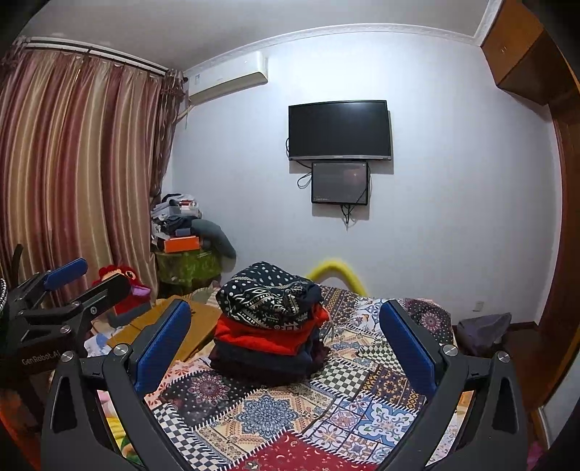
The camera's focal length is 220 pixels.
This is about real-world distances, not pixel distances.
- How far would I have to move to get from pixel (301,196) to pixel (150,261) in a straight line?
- 1.37 metres.
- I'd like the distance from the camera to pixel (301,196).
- 1.63 metres.
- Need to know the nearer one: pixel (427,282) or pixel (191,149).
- Pixel (427,282).
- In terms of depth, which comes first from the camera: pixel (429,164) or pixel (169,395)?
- Pixel (169,395).
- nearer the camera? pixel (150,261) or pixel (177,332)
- Pixel (177,332).
